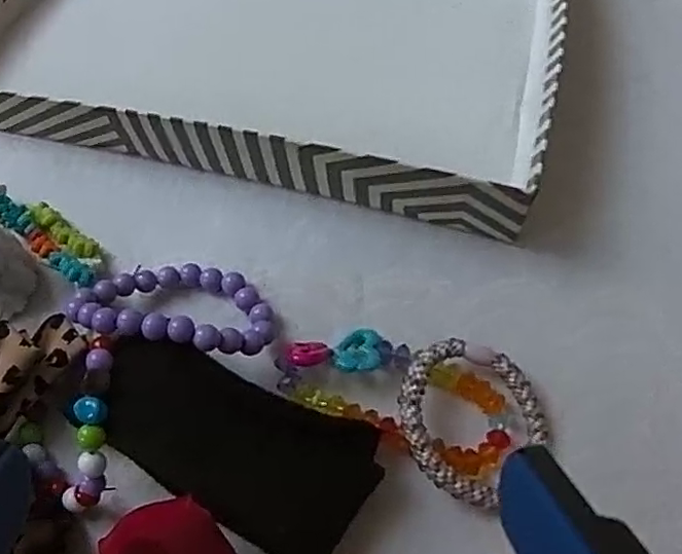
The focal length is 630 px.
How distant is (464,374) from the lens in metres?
0.227

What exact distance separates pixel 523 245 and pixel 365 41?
0.140 metres

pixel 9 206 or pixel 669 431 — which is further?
pixel 9 206

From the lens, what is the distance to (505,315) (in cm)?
24.2

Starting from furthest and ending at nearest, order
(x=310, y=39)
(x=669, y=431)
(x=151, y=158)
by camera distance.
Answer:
(x=310, y=39) > (x=151, y=158) > (x=669, y=431)

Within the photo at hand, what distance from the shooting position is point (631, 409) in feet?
0.729

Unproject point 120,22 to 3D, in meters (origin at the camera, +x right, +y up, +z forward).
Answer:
(-0.127, 0.153, 0.336)

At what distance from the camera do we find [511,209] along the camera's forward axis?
23.5 cm

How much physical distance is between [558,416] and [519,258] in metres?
0.067

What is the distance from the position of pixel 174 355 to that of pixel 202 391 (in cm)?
1.6

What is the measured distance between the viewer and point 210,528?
168 mm

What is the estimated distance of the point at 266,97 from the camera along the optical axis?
299mm

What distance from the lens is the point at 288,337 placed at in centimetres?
24.0

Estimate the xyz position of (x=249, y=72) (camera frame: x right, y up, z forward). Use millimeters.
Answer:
(-45, 105, 307)

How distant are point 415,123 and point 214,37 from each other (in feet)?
0.407

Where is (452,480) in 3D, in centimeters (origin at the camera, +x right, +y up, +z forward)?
(3.9, -6.9, 20.7)

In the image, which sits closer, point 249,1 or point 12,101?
point 12,101

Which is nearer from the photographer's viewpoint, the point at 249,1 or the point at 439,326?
the point at 439,326

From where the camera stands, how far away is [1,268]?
22.5 centimetres

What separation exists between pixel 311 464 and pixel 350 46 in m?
0.215

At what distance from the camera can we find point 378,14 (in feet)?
1.070

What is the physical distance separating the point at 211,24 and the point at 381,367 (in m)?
0.218

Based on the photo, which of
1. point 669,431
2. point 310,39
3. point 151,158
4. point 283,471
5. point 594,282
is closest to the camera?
point 283,471
